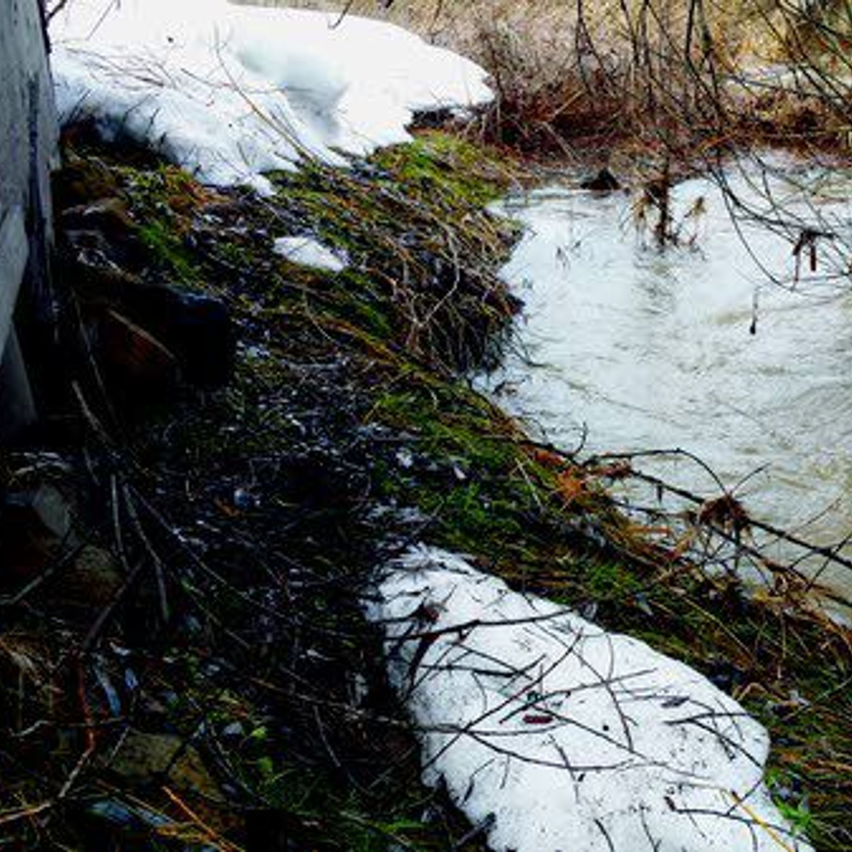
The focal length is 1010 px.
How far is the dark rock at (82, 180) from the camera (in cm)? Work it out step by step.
Endpoints: (52, 184), (121, 184)
Actual size ≈ 24.9 cm
Size in the image = 121 - 52 = 69 px
Distance from the camera = focal length · actual size / size in the image = 1010 · 24.9 / 69 = 364.5 cm
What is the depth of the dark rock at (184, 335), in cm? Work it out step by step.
Endpoints: (131, 282), (222, 383)
Actual size ≈ 38.2 cm
Size in the image = √((222 - 131)² + (383 - 282)²) = 136 px
Distance from the camera = focal length · actual size / size in the image = 1010 · 38.2 / 136 = 283.7 cm
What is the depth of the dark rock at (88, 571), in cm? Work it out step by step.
Endpoints: (52, 577), (125, 577)
Actual size ≈ 13.5 cm
Size in the image = 125 - 52 = 73 px
Distance from the camera = focal length · actual size / size in the image = 1010 · 13.5 / 73 = 186.8 cm
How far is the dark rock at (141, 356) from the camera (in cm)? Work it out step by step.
Endpoints: (93, 321), (178, 381)
Actual size ≈ 26.7 cm
Size in the image = √((178 - 93)² + (381 - 321)²) = 104 px
Distance from the camera = focal length · actual size / size in the image = 1010 · 26.7 / 104 = 259.3 cm
